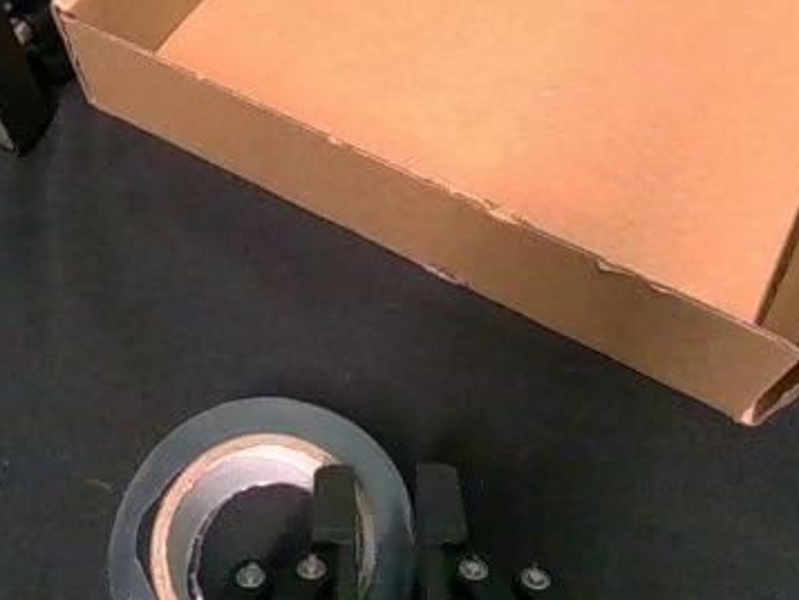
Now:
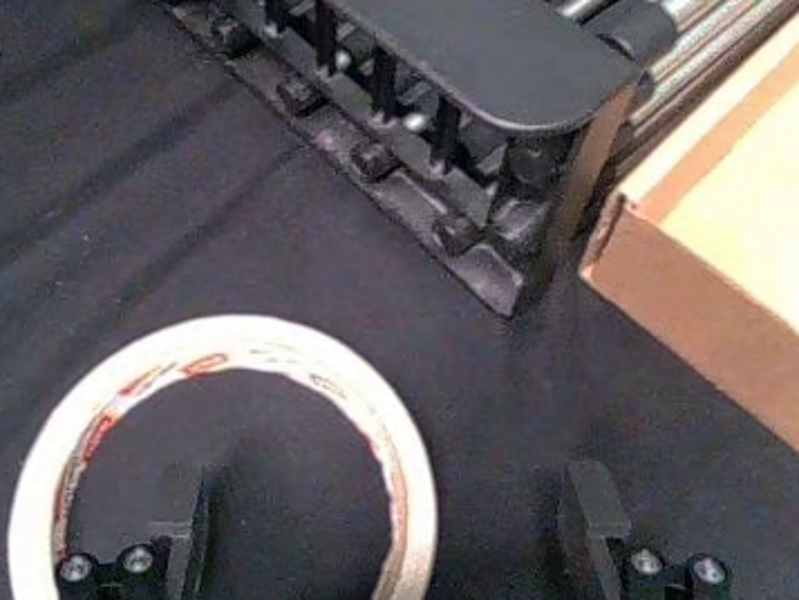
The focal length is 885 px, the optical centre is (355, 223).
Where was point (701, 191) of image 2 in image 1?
[197, 13]
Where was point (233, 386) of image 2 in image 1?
out of view
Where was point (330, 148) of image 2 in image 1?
out of view
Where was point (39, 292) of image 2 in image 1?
out of view
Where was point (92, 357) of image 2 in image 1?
out of view
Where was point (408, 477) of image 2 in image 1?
out of view
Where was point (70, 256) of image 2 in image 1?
out of view
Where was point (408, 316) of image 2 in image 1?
out of view
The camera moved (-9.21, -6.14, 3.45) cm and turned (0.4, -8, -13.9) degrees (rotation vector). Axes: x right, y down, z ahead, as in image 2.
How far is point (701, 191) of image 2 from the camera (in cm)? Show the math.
In image 1: (197, 13)
Lens distortion: small
With the camera's turn undone = (197, 13) rotated by (-0.4, 8, 13.9) degrees = (375, 5)
Parallax in x = 375 - 701 = -326 px
Pixels from centre = 375 - 355 = 20 px
Depth = (focal length * move right - pixels from centre * move ahead) / parallax = (885 * (-9.21) - 20 * 3.45) / (-326) = (-8150.85 - 69) / (-326) = -8219.85 / (-326) = 25.2 cm
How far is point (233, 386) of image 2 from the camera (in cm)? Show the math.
In image 1: out of view, so can't triangulate
Depth by eye: about 21.8 cm
